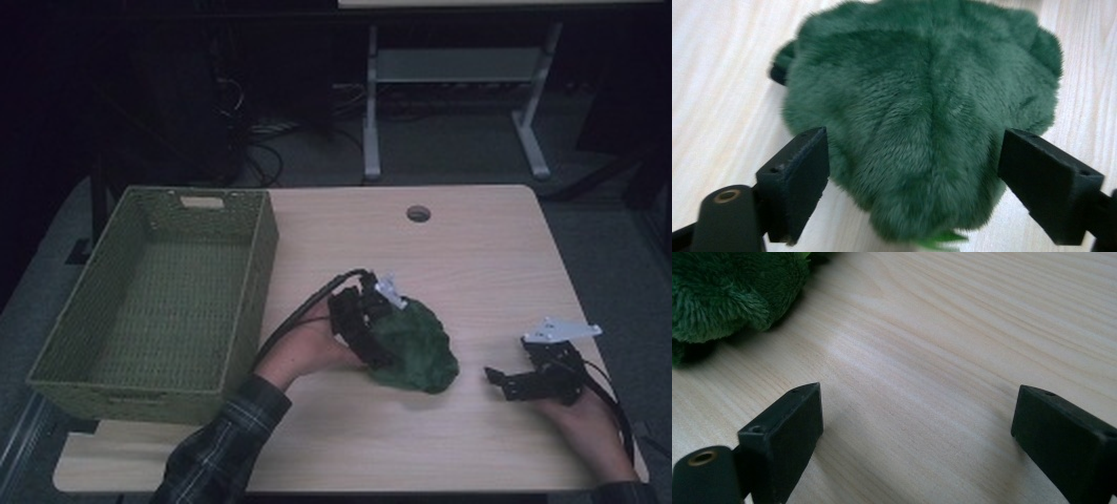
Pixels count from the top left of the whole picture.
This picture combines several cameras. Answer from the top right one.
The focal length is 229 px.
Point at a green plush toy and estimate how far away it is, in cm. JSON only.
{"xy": [924, 110], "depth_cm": 9.3}
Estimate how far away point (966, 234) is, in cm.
14.8
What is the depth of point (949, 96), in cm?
9.7
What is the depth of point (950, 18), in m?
0.110
